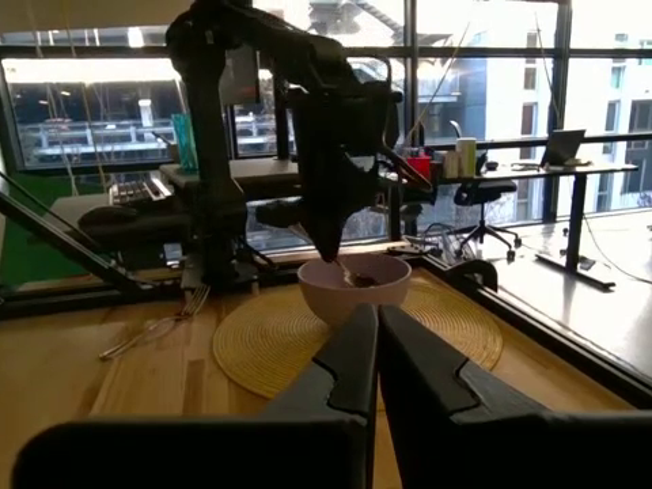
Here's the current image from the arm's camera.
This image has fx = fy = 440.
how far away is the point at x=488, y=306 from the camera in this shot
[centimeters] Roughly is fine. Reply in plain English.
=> Its depth is about 62 cm.
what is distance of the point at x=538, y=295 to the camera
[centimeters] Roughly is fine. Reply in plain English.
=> Looks like 269 cm.
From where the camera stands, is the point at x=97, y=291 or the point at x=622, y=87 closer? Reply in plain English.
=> The point at x=97, y=291, it seems.
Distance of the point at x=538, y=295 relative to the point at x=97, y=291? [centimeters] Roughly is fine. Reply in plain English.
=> About 260 cm, straight-line.
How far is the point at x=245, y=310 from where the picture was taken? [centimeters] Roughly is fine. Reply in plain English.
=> Looks like 65 cm.
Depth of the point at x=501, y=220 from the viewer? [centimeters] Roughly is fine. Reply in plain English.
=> It's 380 cm away.
